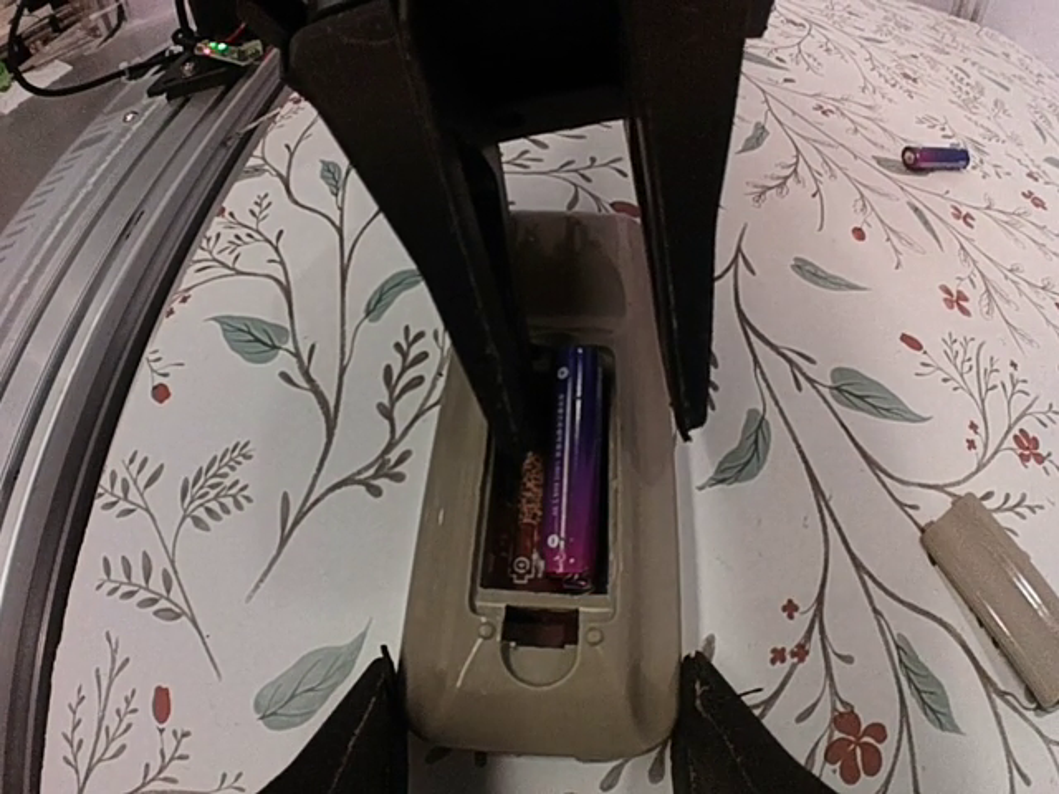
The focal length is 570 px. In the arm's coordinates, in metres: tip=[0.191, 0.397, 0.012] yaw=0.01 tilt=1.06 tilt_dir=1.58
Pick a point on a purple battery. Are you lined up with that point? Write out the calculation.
Purple battery: pixel (571, 503)
Going straight down, the gripper lands at: (539, 681)
Offset right in the image ≈ 0.006 m
Offset up in the image ≈ 0.029 m
Image right, in the arm's axes = (cos(yaw), sin(yaw)) = (cos(0.01), sin(0.01)) = (1.000, 0.010)
Image up, in the arm's axes = (-sin(yaw), cos(yaw)) = (-0.010, 1.000)
Move = offset right · image right + offset up · image up = 0.006 · (1.000, 0.010) + 0.029 · (-0.010, 1.000) = (0.006, 0.029) m
New position = tip + move = (0.191, 0.397) + (0.006, 0.029) = (0.197, 0.426) m
Distance to move = √(0.006² + 0.029²) = 0.030 m
Lined up (within 0.02 m)? 0.030 ≥ 0.02, so no
